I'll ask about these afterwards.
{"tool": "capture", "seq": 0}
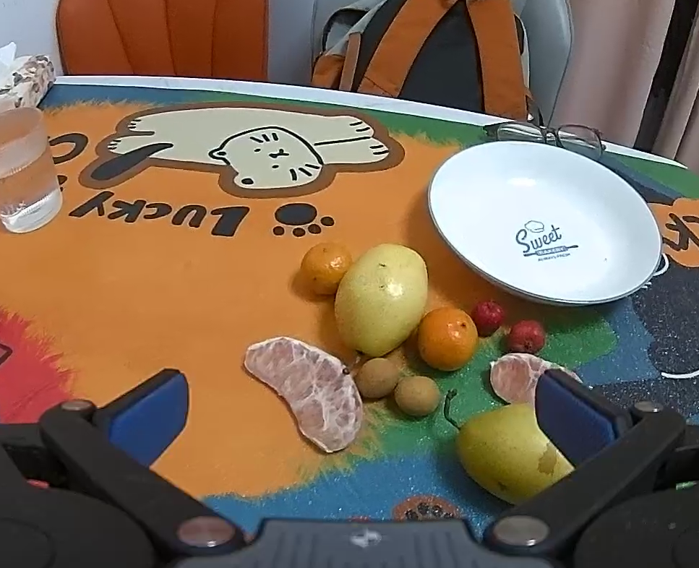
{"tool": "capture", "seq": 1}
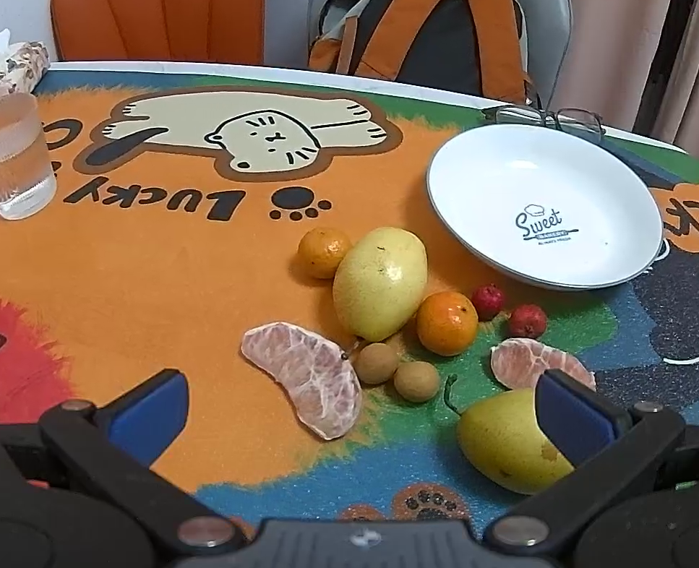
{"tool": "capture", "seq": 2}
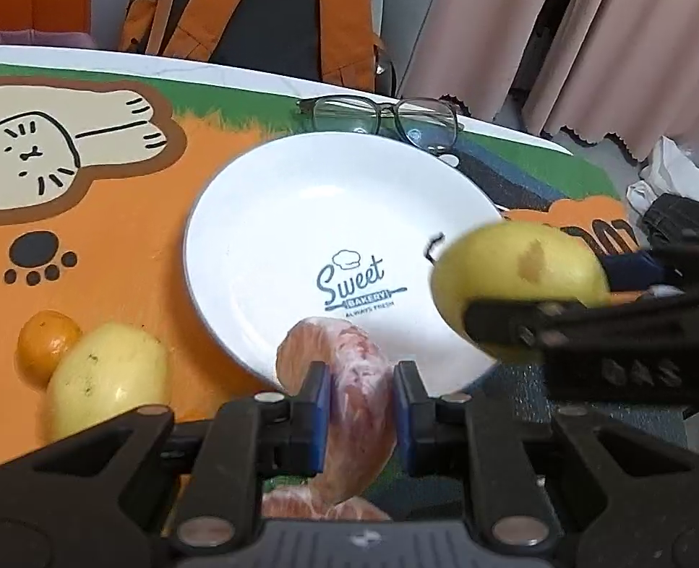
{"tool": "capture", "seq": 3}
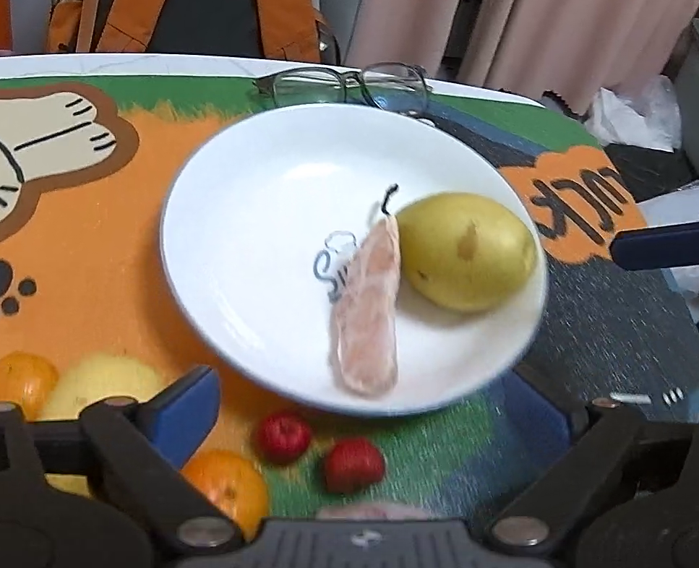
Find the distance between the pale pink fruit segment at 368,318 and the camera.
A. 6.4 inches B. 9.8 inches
B
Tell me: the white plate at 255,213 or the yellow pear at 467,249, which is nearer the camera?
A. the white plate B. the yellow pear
B
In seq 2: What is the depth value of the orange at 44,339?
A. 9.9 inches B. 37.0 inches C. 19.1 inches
A
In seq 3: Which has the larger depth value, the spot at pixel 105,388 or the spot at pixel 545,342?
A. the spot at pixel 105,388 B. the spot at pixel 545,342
B
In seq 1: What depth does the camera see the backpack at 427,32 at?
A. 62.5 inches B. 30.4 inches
B
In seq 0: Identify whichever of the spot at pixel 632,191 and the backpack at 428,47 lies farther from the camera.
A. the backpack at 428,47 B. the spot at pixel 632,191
A
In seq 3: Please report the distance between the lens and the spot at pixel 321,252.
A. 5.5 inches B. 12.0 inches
B
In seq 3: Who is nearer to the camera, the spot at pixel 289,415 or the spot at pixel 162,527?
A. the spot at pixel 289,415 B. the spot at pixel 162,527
B
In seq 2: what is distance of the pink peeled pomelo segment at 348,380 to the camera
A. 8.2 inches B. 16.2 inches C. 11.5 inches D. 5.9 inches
D
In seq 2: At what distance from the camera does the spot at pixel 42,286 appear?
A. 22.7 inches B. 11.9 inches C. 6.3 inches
B
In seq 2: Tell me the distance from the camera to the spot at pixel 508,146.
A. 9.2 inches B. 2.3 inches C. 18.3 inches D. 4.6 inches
C
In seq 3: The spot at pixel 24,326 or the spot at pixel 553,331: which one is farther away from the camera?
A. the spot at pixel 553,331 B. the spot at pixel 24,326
A
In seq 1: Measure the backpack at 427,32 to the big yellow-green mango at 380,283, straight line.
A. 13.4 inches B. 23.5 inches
B
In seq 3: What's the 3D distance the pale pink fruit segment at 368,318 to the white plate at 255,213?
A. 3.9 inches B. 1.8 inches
A
